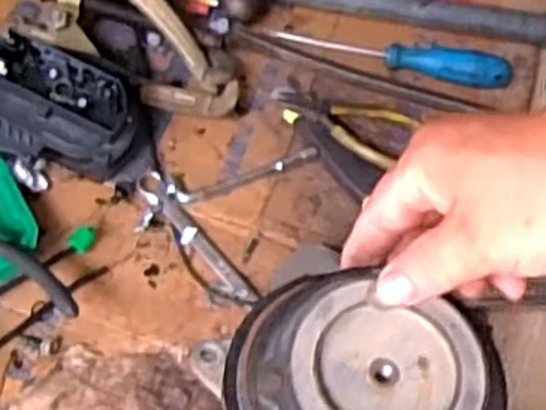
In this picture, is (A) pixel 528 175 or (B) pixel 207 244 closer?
(A) pixel 528 175

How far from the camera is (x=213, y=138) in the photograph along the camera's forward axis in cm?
67.9

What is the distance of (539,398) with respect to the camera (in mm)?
603

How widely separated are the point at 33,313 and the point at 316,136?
24.5 cm

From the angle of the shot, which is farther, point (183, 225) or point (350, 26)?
point (350, 26)

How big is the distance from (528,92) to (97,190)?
0.36 meters

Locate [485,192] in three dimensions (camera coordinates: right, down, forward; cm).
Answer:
(7.9, -0.5, 33.4)

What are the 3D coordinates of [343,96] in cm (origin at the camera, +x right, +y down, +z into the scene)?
(5.6, -8.8, 71.5)

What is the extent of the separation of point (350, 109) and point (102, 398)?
292 millimetres

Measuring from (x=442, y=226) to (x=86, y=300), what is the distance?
1.024ft

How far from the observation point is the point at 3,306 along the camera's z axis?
0.58m

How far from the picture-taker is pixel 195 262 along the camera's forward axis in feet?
2.03

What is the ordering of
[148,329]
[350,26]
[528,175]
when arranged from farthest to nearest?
1. [350,26]
2. [148,329]
3. [528,175]

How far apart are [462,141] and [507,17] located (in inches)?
17.57

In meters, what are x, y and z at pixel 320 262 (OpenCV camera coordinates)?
(0.033, 0.040, 0.611)

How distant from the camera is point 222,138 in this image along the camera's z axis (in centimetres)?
68.0

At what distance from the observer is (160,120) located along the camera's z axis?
684 mm

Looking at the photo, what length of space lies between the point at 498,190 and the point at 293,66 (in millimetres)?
410

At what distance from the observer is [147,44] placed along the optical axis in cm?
71.6

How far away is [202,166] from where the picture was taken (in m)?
0.66

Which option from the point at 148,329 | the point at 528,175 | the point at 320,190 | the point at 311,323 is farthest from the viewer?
the point at 320,190

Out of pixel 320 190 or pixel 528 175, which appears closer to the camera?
pixel 528 175

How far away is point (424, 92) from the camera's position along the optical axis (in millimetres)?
722
